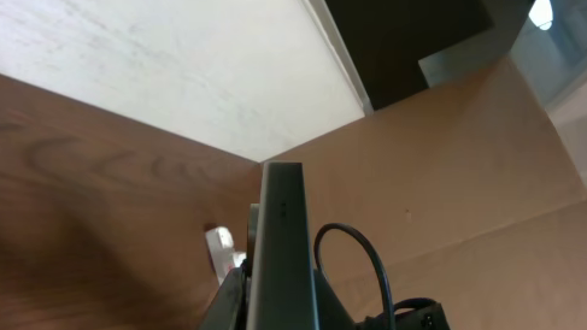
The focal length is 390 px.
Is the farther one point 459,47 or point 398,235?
point 398,235

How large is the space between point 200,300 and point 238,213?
302 mm

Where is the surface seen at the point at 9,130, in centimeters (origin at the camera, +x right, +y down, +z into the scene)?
(-33.0, -4.0, 44.4)

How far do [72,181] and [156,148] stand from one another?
0.226 metres

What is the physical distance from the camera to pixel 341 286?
1.071 m

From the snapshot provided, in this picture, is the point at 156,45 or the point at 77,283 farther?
the point at 156,45

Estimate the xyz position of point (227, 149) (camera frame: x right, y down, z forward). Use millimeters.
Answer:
(-173, -40, 1022)

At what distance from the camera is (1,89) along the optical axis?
0.456 m

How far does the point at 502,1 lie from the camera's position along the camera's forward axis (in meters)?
0.813

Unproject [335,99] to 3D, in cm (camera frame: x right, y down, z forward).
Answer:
(10.0, -15.8, 93.7)

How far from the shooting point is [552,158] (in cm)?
95.0

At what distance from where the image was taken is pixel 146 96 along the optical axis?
0.632 m

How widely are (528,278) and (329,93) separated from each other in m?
0.639

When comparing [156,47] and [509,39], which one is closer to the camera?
[156,47]

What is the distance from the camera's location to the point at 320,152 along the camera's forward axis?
45.78 inches

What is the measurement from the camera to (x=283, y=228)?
88mm

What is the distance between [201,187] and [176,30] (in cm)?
40.6

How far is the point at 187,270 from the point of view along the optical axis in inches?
26.45

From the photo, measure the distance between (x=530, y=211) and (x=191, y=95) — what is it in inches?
32.75

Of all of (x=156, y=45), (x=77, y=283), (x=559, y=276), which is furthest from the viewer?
(x=559, y=276)

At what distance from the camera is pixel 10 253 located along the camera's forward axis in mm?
395

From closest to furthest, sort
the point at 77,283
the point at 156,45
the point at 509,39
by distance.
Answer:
the point at 77,283 → the point at 156,45 → the point at 509,39

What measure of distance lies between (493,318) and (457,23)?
2.259ft
